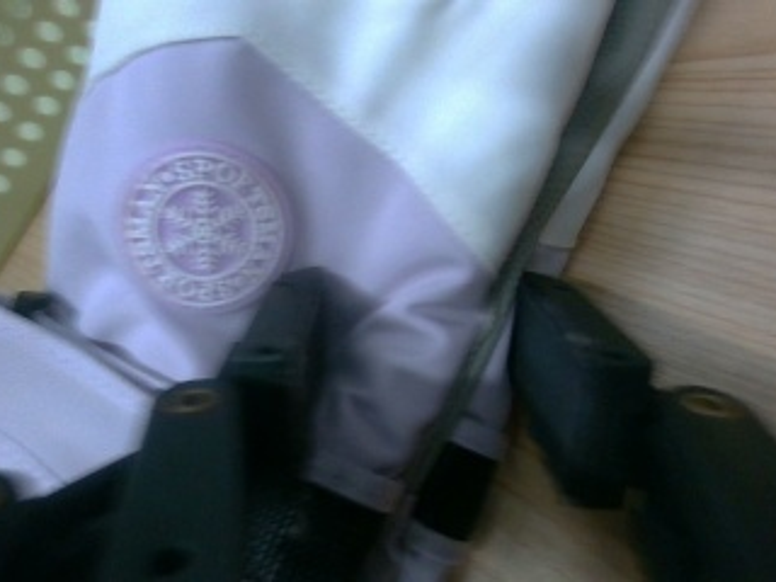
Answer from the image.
* **the round snowflake badge grip opening (cm):** 3.0
* **camera depth of the round snowflake badge (cm):** 10.0
